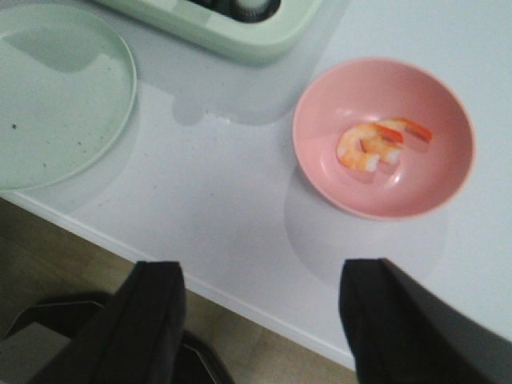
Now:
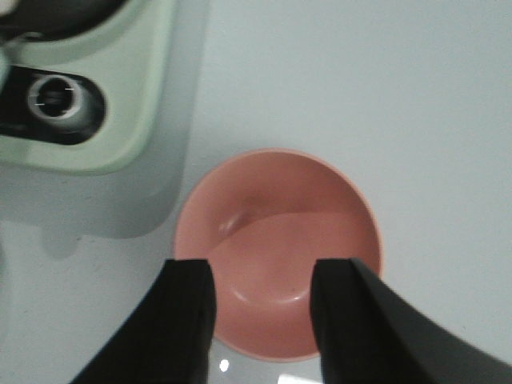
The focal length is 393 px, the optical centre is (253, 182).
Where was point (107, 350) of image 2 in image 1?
on the gripper
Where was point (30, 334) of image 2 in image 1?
[148, 172]
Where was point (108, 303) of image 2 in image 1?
[218, 169]
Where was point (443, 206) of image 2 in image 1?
out of view
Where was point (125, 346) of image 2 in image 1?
on the gripper
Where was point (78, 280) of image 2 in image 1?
[198, 144]
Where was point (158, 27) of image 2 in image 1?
out of view
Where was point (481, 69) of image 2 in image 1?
out of view
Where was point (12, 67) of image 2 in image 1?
out of view
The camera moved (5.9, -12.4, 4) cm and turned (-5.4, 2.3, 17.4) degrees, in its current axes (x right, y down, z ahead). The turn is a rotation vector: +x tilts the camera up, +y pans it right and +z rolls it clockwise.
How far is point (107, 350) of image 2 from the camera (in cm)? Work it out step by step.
Match in image 1: it moves with the camera, so can't triangulate
Depth by eye: about 7.8 cm
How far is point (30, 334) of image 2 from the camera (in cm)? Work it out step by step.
Match in image 1: (148, 172)
Lens distortion: small
Corrected for the turn = (148, 172) rotated by (5.4, -2.3, -17.4) degrees = (127, 170)
Parallax in y = 170 - 334 = -164 px
Pixels from centre = 170 - 182 = -12 px
Depth = (focal length * move down - pixels from centre * move ahead) / parallax = (393 * (-12.4) - (-12) * 4) / (-164) = (-4873.2 - (-48)) / (-164) = -4825.2 / (-164) = 29.4 cm
